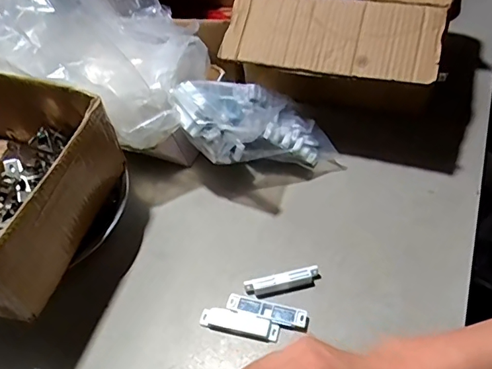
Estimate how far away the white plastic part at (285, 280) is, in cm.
58.5
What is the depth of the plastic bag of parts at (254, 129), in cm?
68.3
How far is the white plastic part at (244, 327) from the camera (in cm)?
55.8
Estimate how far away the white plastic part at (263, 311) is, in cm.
56.8
